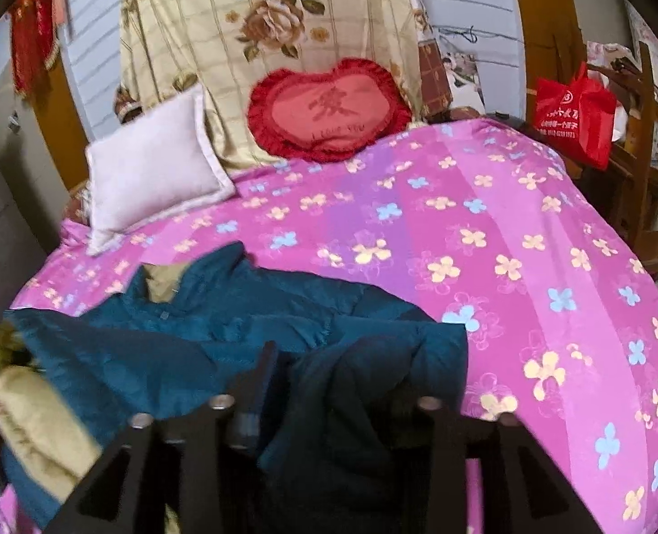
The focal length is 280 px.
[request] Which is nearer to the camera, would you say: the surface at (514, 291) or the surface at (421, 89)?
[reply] the surface at (514, 291)
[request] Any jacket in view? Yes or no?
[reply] yes
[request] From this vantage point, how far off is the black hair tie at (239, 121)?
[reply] no black hair tie in view
